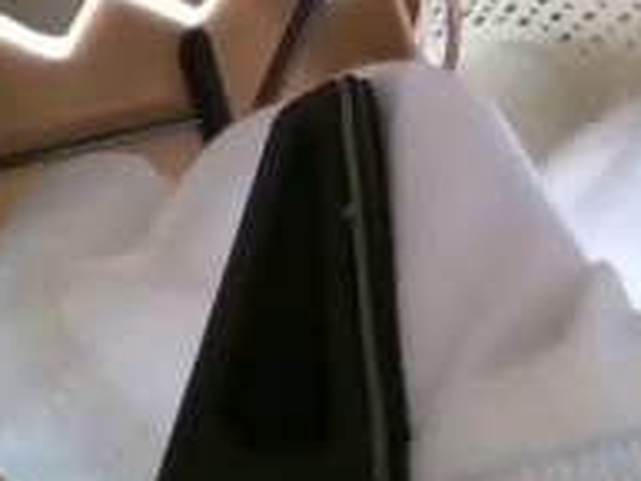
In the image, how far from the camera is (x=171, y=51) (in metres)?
1.394

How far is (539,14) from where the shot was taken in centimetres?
137.9

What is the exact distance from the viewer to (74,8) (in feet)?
4.295

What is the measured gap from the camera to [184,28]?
1.404m

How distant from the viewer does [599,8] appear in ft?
4.377

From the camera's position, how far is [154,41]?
1392mm

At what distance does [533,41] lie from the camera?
1435 mm

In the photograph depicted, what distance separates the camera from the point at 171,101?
1378 mm
